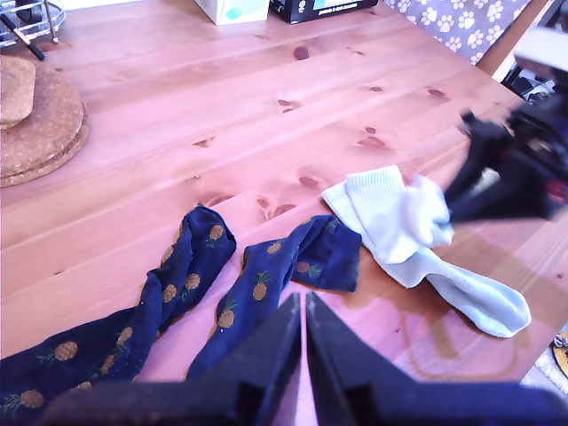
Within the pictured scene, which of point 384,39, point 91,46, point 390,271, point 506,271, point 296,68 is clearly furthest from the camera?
point 384,39

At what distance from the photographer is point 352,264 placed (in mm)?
404

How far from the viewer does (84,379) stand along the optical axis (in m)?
0.290

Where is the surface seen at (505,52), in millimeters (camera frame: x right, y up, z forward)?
(403, 309, 755)

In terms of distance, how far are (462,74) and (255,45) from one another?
373mm

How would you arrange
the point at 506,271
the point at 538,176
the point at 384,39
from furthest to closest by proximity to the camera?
the point at 384,39 → the point at 506,271 → the point at 538,176

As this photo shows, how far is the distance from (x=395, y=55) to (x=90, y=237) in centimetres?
58.8

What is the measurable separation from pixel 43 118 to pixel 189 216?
18.9 cm

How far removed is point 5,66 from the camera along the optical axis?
0.426 m

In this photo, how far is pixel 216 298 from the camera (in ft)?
1.207

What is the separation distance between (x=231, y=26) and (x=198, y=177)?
34.3 cm

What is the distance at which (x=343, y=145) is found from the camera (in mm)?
536

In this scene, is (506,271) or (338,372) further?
(506,271)

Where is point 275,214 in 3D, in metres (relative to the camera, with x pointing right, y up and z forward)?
(-0.016, 0.004, 0.442)

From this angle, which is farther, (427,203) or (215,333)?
(427,203)

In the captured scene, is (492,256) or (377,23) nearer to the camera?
(492,256)

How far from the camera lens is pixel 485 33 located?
2.506ft

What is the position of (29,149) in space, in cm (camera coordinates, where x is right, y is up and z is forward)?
(-25.2, 6.6, 39.1)

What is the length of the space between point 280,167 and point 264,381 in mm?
420

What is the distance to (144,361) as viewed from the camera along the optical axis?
0.303 meters

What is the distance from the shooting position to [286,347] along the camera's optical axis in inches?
3.76

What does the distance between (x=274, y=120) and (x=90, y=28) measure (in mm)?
304

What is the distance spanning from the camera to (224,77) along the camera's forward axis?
575 mm
